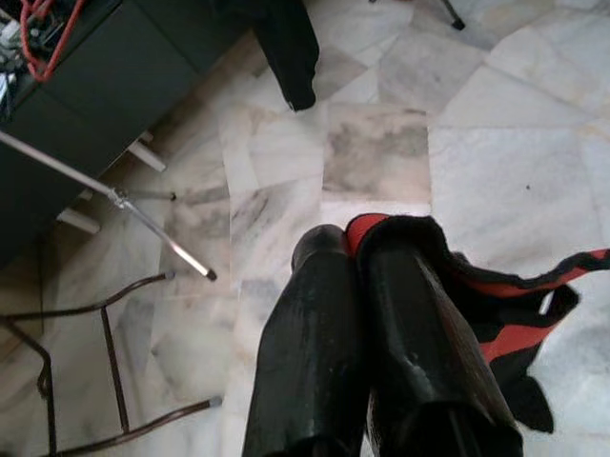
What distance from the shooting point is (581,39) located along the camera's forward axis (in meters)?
0.92

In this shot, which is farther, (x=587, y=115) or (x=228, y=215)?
(x=228, y=215)

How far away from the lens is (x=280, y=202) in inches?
43.95

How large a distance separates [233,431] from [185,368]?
0.752 ft

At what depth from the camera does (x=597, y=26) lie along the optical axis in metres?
0.92

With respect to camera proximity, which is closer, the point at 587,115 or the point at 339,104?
the point at 587,115

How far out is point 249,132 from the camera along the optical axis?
4.276 feet

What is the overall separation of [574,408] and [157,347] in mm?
1005

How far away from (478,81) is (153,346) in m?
1.17

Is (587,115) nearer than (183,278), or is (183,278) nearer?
(587,115)

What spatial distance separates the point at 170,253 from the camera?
124.8 centimetres

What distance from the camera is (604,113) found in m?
0.84

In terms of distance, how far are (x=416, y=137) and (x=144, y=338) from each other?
97.7 cm

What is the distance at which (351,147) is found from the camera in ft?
3.55

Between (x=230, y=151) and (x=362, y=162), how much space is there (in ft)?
1.64

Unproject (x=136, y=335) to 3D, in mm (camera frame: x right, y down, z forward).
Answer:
(-518, 336, 1169)

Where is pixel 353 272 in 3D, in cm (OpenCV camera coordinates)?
(0.9, 0.8, 7.0)

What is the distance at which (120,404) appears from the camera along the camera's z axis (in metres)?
0.92

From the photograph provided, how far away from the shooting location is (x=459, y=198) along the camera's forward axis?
88.8 centimetres

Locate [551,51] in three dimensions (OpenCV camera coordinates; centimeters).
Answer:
(61.2, -43.5, 94.3)

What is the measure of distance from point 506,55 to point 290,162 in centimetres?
64.8
